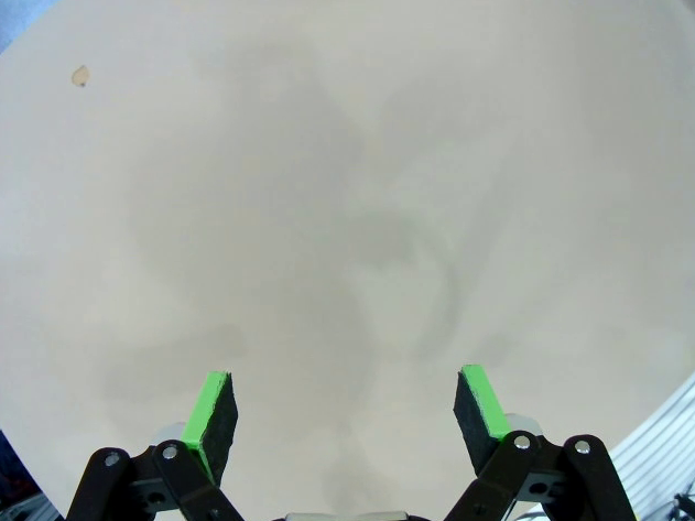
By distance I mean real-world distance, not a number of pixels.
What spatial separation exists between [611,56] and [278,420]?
1.287ft

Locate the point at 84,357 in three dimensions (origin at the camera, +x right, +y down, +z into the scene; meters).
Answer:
(-0.197, 0.072, 0.247)

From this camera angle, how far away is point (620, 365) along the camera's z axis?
269 mm

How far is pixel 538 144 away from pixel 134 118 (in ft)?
0.94

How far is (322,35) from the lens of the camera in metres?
0.24

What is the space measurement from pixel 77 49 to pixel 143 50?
0.221ft

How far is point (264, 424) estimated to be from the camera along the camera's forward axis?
0.26 metres

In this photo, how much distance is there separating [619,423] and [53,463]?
500mm

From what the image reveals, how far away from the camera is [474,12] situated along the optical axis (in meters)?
0.25

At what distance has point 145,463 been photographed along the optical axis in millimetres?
91

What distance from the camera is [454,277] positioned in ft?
0.84

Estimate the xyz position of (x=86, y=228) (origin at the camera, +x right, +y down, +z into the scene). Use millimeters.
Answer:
(-186, -24, 243)

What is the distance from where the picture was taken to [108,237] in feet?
0.80

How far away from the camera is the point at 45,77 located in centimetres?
23.3

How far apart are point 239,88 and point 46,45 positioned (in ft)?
0.64

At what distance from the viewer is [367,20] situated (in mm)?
244

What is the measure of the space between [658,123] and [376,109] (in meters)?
0.25

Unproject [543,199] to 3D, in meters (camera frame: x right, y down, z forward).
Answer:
(0.138, -0.043, 0.257)
